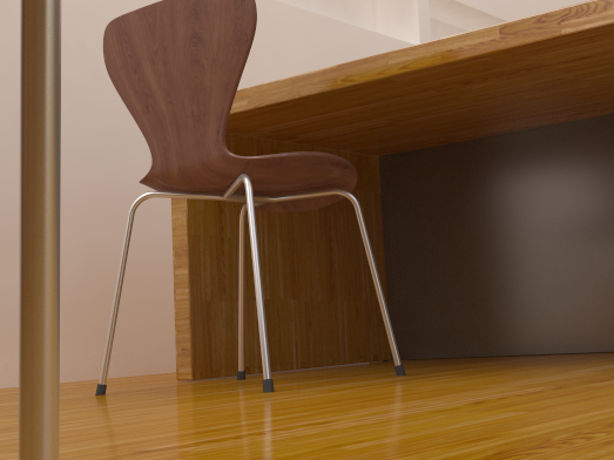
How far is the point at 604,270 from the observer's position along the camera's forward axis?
2428 millimetres

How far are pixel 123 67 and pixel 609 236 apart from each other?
1200 mm

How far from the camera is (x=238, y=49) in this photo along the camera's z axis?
1755mm

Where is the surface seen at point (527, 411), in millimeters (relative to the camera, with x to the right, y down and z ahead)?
(215, 176, 1016)

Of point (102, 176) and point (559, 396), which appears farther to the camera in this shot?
point (102, 176)

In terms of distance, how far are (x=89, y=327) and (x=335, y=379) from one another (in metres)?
1.06

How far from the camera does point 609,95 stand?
2.22 m

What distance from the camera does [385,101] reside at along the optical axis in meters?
2.17

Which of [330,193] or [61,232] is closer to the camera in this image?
[330,193]

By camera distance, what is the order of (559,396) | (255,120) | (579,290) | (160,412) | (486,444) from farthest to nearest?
(579,290) → (255,120) → (160,412) → (559,396) → (486,444)

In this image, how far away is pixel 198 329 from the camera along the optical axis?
7.54 feet

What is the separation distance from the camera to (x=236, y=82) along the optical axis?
1.77 meters

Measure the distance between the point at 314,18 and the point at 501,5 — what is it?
1426 millimetres

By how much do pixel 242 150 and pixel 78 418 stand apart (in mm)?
1205

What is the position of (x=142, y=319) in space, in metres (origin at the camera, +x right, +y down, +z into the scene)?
(-0.45, 0.25, 2.94)

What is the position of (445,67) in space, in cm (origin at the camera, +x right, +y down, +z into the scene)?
(26, -30, 191)

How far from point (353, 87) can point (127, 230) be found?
0.51 meters

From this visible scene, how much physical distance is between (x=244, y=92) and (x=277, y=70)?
1.30m

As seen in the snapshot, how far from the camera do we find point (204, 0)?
1.79 m

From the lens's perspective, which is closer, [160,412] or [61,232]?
[160,412]

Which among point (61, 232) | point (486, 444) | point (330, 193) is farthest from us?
point (61, 232)

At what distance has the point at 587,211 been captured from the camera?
2.46 metres

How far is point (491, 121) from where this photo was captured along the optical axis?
96.4 inches
